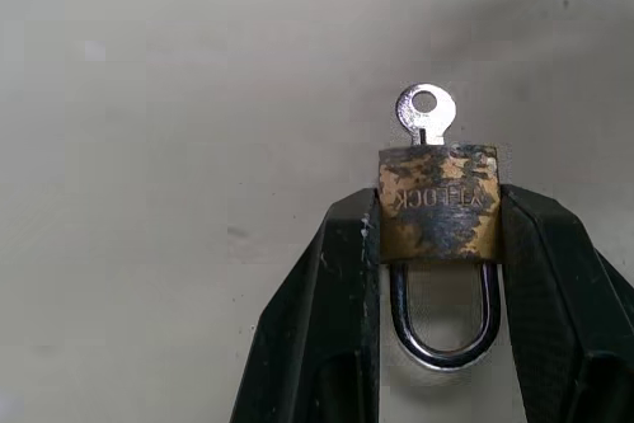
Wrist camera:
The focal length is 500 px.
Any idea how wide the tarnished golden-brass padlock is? Close to 2.2 cm.
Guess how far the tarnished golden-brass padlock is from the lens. Around 9.2 cm.
